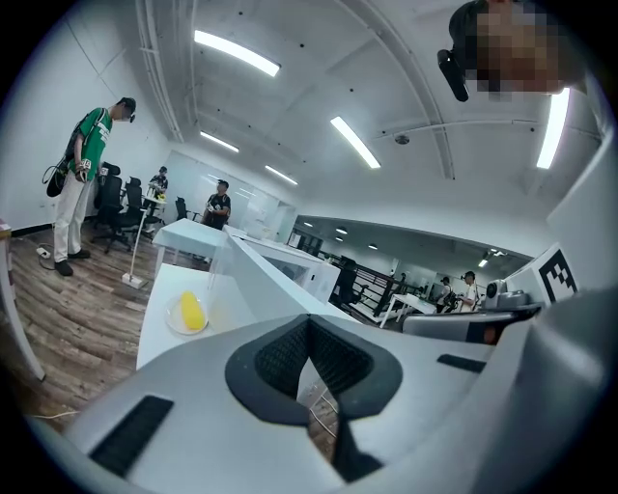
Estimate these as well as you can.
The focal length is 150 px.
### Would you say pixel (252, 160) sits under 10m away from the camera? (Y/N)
Y

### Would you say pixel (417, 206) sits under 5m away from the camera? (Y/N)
Y

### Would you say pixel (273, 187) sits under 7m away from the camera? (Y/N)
Y

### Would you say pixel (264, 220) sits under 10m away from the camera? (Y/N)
Y

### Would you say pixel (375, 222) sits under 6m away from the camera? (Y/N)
Y

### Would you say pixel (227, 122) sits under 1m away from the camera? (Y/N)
N

